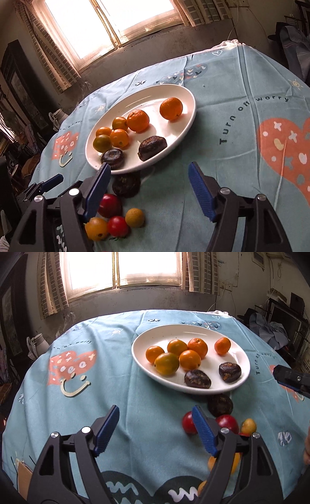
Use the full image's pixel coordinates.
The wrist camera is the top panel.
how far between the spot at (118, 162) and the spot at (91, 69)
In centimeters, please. Roughly 115.1 cm
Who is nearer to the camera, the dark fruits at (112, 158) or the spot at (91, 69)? The dark fruits at (112, 158)
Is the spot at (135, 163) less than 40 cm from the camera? Yes
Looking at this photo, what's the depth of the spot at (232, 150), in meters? Roughly 0.163 m
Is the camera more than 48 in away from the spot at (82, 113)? No
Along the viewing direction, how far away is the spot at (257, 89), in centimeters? Roughly 20.8 cm
